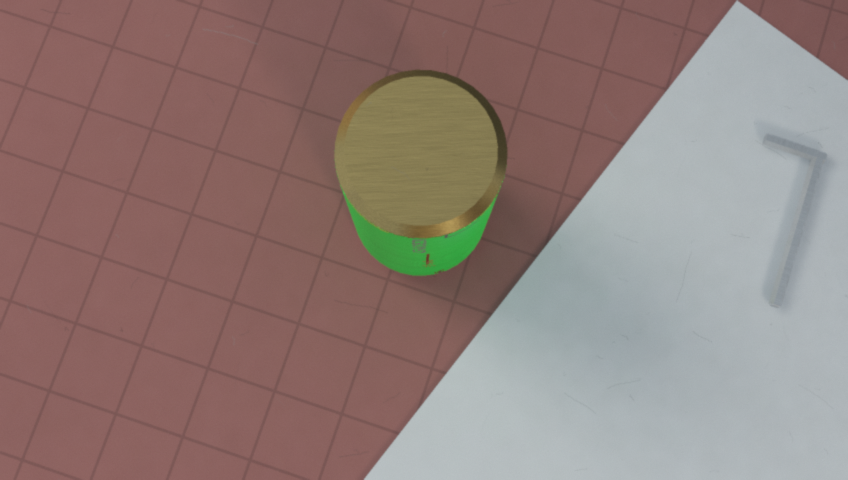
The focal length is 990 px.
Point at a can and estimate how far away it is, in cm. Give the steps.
Pixel: (420, 169)
Edge pixels: (336, 138), (494, 200)
Size in the image = √((494 − 336)² + (200 − 138)²) = 170 px
Real size ≈ 6.4 cm
Distance = focal length × real size ÷ size in the image = 990 × 6.4 ÷ 170 = 37.3 cm
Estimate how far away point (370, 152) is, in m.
0.372
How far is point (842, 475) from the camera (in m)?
0.472
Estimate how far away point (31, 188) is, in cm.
49.3
